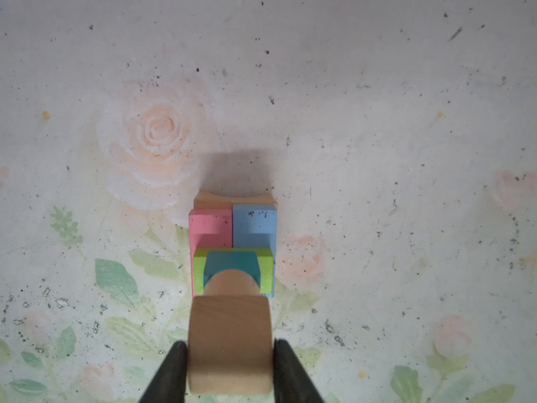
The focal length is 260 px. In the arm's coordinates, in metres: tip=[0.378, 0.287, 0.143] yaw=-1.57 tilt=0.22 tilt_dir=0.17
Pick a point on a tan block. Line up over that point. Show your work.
Tan block: at (228, 319)
Spot straight below the gripper: (227, 356)
Gap right in the image ≈ 0.001 m
Gap up in the image ≈ 0.013 m
Image right, in the arm's axes = (cos(yaw), sin(yaw)) = (cos(-1.57), sin(-1.57)) = (0.001, -1.000)
Image up, in the arm's axes = (-sin(yaw), cos(yaw)) = (1.000, 0.001)
Move = gap right × image right + gap up × image up = 0.001 × (0.001, -1.000) + 0.013 × (1.000, 0.001) = (0.013, -0.001) m
Goal = tip + move = (0.378, 0.287) + (0.013, -0.001) = (0.391, 0.286) m
Distance to move = √(0.013² + (-0.001)²) = 0.013 m
Already lined up (within 0.02 m)? 0.013 < 0.02, so yes
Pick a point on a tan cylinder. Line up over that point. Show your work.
Tan cylinder: at (230, 284)
Spot straight below the gripper: (227, 356)
Gap right in the image ≈ 0.001 m
Gap up in the image ≈ 0.012 m
Image right, in the arm's axes = (cos(yaw), sin(yaw)) = (cos(-1.57), sin(-1.57)) = (0.001, -1.000)
Image up, in the arm's axes = (-sin(yaw), cos(yaw)) = (1.000, 0.001)
Move = gap right × image right + gap up × image up = 0.001 × (0.001, -1.000) + 0.012 × (1.000, 0.001) = (0.012, -0.001) m
Goal = tip + move = (0.378, 0.287) + (0.012, -0.001) = (0.390, 0.286) m
Distance to move = √(0.012² + (-0.001)²) = 0.012 m
Already lined up (within 0.02 m)? 0.012 < 0.02, so yes
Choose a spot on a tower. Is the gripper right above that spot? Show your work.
Tower: at (211, 230)
Spot straight below the gripper: (227, 356)
Gap right in the image ≈ -0.013 m
Gap up in the image ≈ 0.015 m
Image right, in the arm's axes = (cos(yaw), sin(yaw)) = (cos(-1.57), sin(-1.57)) = (0.001, -1.000)
Image up, in the arm's axes = (-sin(yaw), cos(yaw)) = (1.000, 0.001)
Move = gap right × image right + gap up × image up = -0.013 × (0.001, -1.000) + 0.015 × (1.000, 0.001) = (0.015, 0.013) m
Goal = tip + move = (0.378, 0.287) + (0.015, 0.013) = (0.393, 0.300) m
Distance to move = √(0.015² + 0.013²) = 0.01985 m
Lined up (within 0.02 m)? 0.01985 < 0.02, so yes
